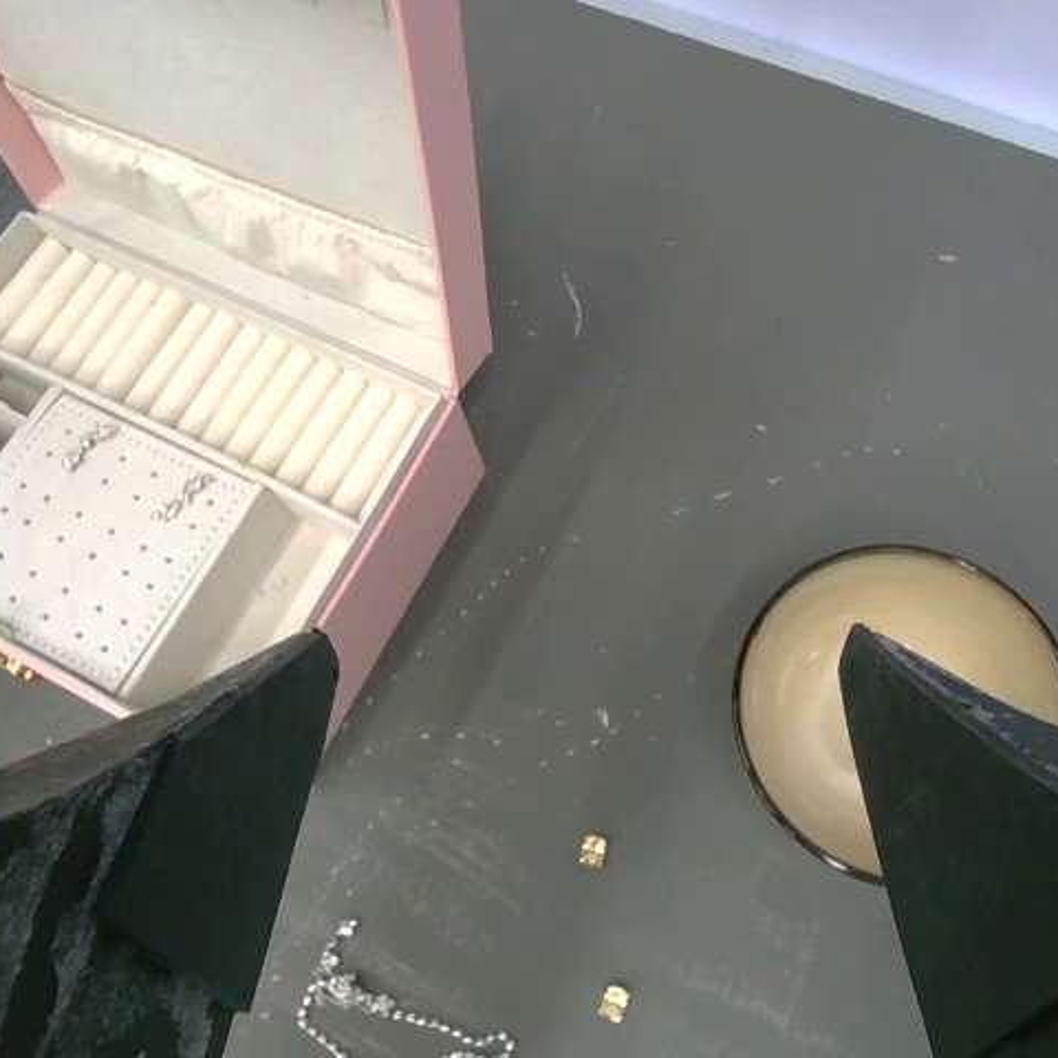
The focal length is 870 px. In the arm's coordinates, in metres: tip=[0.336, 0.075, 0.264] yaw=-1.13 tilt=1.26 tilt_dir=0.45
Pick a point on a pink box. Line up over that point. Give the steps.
Pink box: at (247, 175)
Where the gripper would land: (605, 793)
Gap right in the image ≈ -0.140 m
Gap up in the image ≈ 0.220 m
Image right, in the arm's axes = (cos(yaw), sin(yaw)) = (cos(-1.13), sin(-1.13)) = (0.427, -0.904)
Image up, in the arm's axes = (-sin(yaw), cos(yaw)) = (0.904, 0.427)
Move = gap right × image right + gap up × image up = -0.140 × (0.427, -0.904) + 0.220 × (0.904, 0.427) = (0.139, 0.221) m
New position = tip + move = (0.336, 0.075) + (0.139, 0.221) = (0.475, 0.296) m
Length of the move = √(0.139² + 0.221²) = 0.261 m
Lined up before the move (within 0.02 m)? 0.261 ≥ 0.02, so no
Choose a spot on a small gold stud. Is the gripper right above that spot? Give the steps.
Small gold stud: at (616, 997)
Where the gripper would land: (605, 793)
Gap right in the image ≈ 0.005 m
Gap up in the image ≈ -0.081 m
Image right, in the arm's axes = (cos(yaw), sin(yaw)) = (cos(-1.13), sin(-1.13)) = (0.427, -0.904)
Image up, in the arm's axes = (-sin(yaw), cos(yaw)) = (0.904, 0.427)
Move = gap right × image right + gap up × image up = 0.005 × (0.427, -0.904) + (-0.081) × (0.904, 0.427) = (-0.071, -0.039) m
New position = tip + move = (0.336, 0.075) + (-0.071, -0.039) = (0.265, 0.036) m
Length of the move = √((-0.071)² + (-0.039)²) = 0.081 m
Lined up (within 0.02 m)? 0.081 ≥ 0.02, so no
